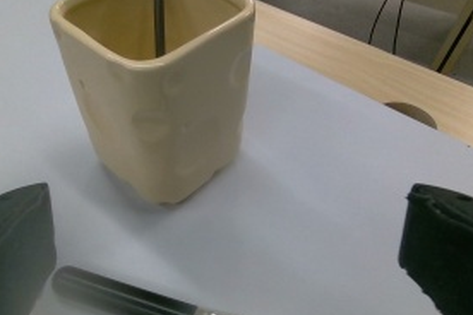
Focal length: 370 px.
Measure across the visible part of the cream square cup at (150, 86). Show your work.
True size ≈ 9.8 cm
Opposite edges: (80, 109), (251, 54)
Size in pixels = √((251 − 80)² + (109 − 54)²) = 180 px
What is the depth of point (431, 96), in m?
0.325
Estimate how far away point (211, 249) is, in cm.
21.5
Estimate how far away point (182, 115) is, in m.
0.175
